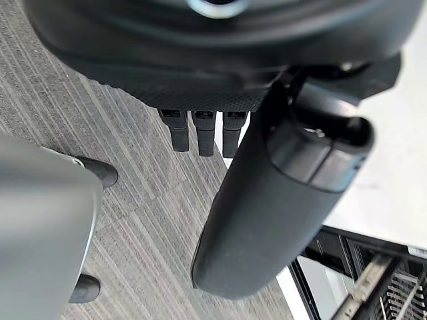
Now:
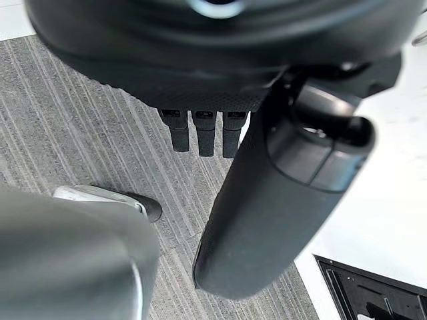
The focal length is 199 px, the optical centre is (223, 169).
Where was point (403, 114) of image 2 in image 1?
hidden
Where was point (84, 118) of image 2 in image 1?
[19, 74]
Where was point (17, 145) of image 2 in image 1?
out of view
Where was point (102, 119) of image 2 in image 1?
[40, 76]
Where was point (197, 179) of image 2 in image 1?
[154, 143]
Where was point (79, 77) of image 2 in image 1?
[11, 28]
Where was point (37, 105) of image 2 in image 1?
out of view
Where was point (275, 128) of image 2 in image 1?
on the gripper
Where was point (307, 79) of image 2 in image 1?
on the gripper
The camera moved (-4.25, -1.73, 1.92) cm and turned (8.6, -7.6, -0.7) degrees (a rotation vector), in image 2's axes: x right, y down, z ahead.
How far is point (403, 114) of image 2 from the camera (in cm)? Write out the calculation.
Match in image 1: hidden, so can't triangulate
Estimated depth ≈ 27.2 cm
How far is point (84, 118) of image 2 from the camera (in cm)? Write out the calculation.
Match in image 1: (19, 74)
Lens distortion: too large to triangulate
Estimated depth ≈ 49.9 cm
